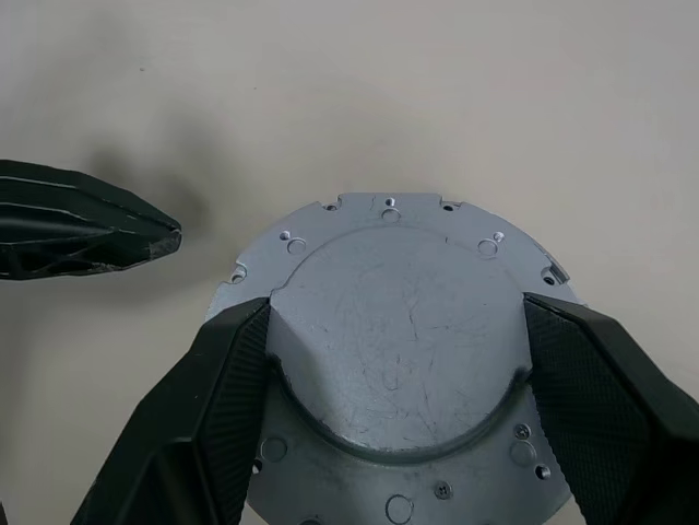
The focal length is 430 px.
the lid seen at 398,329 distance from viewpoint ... 9.2 cm
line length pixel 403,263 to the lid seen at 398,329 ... 1.6 cm
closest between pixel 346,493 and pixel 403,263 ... pixel 346,493
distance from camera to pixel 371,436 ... 8.1 cm
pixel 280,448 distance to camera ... 8.5 cm
